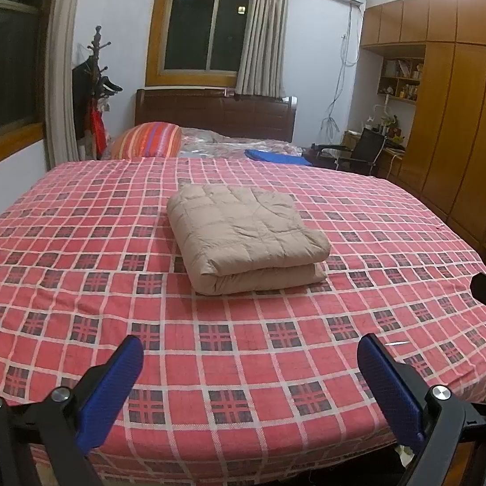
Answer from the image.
Q: Need the farther of the red checked sheet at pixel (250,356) and the beige quilted garment from the camera.
A: beige quilted garment
Q: Could you tell me the width of the beige quilted garment? Give it in millimeters. Just the number.
A: 250
